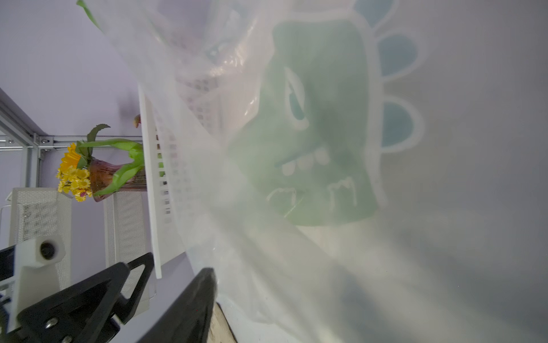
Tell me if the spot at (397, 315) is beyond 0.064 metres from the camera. Yes.
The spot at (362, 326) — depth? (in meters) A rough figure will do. 0.07 metres.
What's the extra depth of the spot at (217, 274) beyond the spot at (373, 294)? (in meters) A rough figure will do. 0.10 metres.
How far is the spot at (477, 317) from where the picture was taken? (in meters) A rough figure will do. 0.08 metres.
